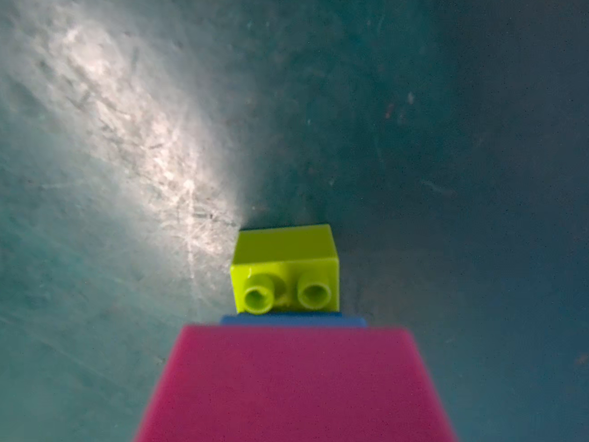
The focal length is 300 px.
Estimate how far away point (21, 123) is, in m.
0.089
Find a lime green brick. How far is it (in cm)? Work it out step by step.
Location: (285, 261)
Endpoints: (230, 271), (338, 267)
Span in pixels = sqrt((338 - 230)**2 + (271 - 267)**2) = 108 px
Real span ~ 3.1 cm
Depth = focal length * real span / span in pixels = 300 * 3.1 / 108 = 8.6 cm
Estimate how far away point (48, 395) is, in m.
0.138
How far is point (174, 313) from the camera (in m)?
0.120
